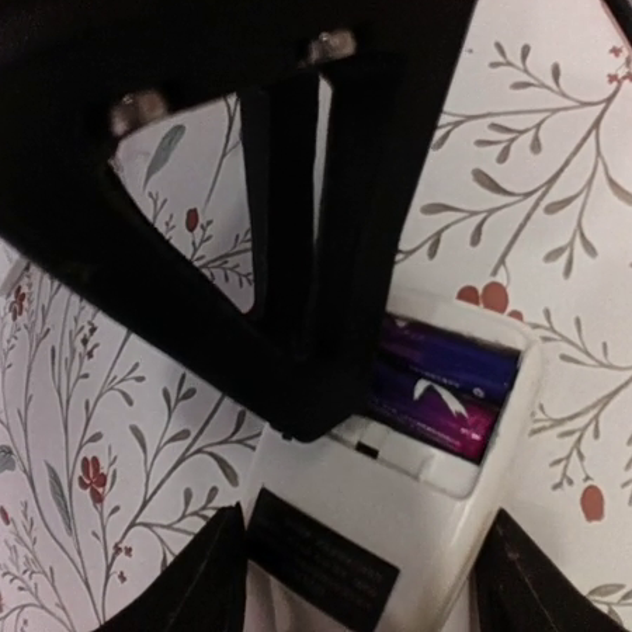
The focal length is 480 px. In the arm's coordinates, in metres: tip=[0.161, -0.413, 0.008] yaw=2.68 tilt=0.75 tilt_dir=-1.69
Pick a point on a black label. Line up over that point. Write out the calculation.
Black label: at (332, 572)
Where the gripper would land: (362, 531)
Offset right in the image ≈ -0.002 m
Offset up in the image ≈ -0.007 m
Image right, in the arm's axes = (cos(yaw), sin(yaw)) = (cos(2.68), sin(2.68)) = (-0.895, 0.445)
Image up, in the arm's axes = (-sin(yaw), cos(yaw)) = (-0.445, -0.895)
Move = offset right × image right + offset up × image up = -0.002 × (-0.895, 0.445) + (-0.007) × (-0.445, -0.895) = (0.005, 0.005) m
New position = tip + move = (0.161, -0.413) + (0.005, 0.005) = (0.166, -0.408) m
Distance to move = √(0.005² + 0.005²) = 0.007 m
Lined up before the move (within 0.02 m)? 0.007 < 0.02, so yes
